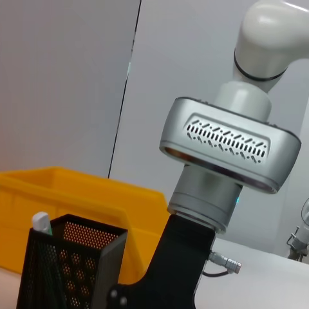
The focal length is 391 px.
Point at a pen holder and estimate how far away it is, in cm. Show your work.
Position in the image: (68, 267)
Edges: (24, 258), (118, 275)
Apparent size = sqrt((118 - 24)**2 + (275 - 258)**2) = 96 px
True size ~ 9.4 cm
Distance = focal length * true size / apparent size = 391 * 9.4 / 96 = 38.3 cm
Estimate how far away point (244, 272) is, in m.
0.67
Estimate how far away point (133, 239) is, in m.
0.44
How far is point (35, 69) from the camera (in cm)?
60.7
